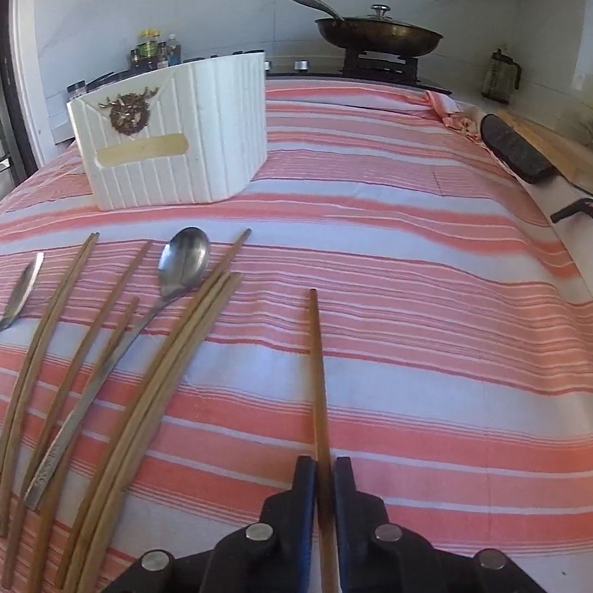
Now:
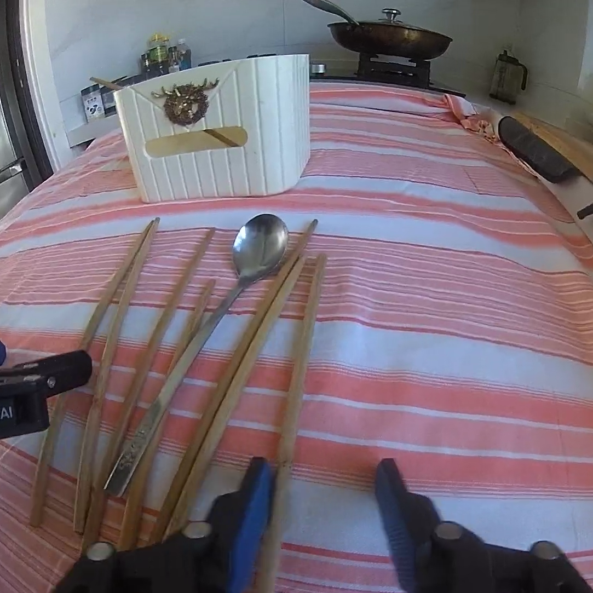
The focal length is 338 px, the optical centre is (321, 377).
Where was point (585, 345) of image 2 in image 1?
[539, 370]
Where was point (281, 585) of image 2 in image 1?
out of view
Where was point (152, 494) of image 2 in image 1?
[63, 510]
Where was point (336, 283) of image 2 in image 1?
[252, 301]
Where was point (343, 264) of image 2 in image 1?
[265, 278]
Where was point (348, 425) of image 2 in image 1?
[233, 459]
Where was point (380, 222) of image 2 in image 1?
[318, 230]
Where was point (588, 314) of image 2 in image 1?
[549, 332]
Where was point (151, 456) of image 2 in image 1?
[62, 474]
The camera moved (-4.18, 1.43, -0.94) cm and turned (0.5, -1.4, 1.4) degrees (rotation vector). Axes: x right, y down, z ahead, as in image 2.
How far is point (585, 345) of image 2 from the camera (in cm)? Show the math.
In image 1: (539, 370)
Lens distortion: too large to triangulate
Estimated depth ≈ 15.9 cm
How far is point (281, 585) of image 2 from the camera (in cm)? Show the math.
In image 1: out of view, so can't triangulate
Estimated depth ≈ 10.0 cm
